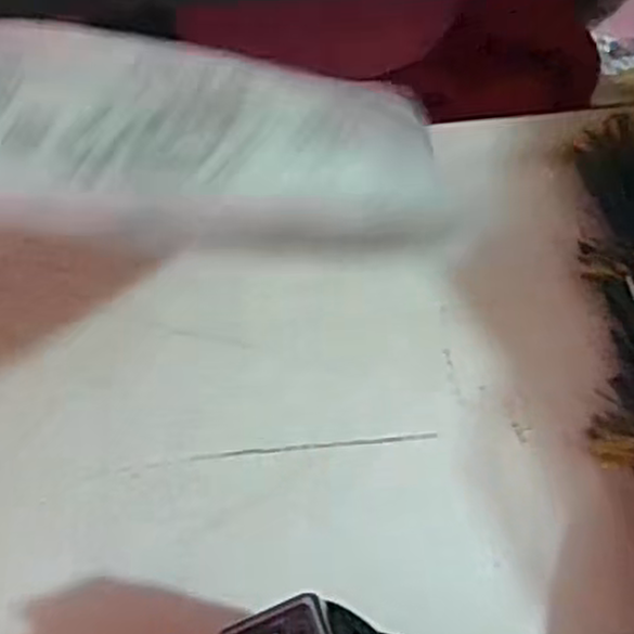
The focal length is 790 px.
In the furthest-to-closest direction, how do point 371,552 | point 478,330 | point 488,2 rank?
point 488,2 > point 478,330 > point 371,552

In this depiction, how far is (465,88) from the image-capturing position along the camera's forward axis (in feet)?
3.381

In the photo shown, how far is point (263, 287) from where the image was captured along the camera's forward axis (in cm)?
65.3

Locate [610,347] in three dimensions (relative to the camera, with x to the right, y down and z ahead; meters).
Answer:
(0.231, 0.022, 0.633)

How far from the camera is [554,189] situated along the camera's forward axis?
677mm

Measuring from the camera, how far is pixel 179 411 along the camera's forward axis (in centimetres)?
64.5

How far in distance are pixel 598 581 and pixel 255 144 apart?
1.578 ft

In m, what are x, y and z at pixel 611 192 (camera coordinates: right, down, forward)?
(0.247, -0.105, 0.657)

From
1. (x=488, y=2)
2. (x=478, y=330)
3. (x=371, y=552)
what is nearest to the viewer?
(x=371, y=552)

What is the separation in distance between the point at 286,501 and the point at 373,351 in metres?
0.134

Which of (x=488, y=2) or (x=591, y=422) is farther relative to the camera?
(x=488, y=2)

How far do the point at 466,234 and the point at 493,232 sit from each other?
0.023 metres

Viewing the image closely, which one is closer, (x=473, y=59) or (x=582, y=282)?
(x=582, y=282)

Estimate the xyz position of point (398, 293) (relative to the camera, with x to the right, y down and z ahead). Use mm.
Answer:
(68, -21, 661)

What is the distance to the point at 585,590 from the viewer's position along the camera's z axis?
1.939 ft

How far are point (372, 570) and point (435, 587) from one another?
0.150ft

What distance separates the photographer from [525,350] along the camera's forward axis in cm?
66.2

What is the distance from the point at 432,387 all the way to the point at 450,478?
7.1 cm

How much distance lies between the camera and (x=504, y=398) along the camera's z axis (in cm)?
64.6

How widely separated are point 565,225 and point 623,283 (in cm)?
7.1

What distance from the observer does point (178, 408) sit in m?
0.646

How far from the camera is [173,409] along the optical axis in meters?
0.646
